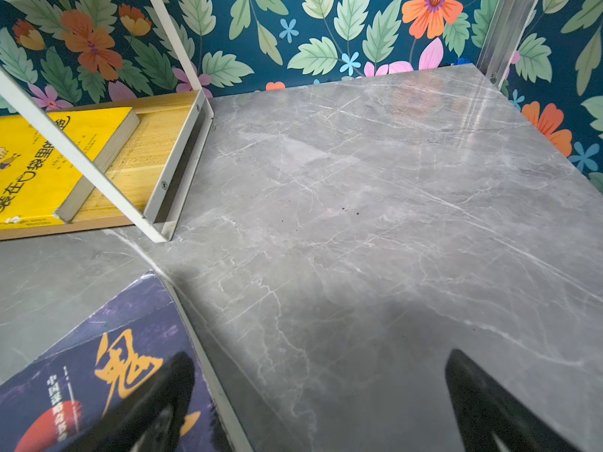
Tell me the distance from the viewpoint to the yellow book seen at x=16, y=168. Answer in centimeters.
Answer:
approximately 24.8 centimeters
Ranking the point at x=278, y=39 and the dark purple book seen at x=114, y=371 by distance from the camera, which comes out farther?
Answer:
the point at x=278, y=39
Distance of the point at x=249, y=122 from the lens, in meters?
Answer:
approximately 0.338 meters
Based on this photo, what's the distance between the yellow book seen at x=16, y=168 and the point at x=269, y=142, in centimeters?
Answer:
approximately 23.4 centimeters
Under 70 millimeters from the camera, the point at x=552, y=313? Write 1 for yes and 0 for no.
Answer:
0
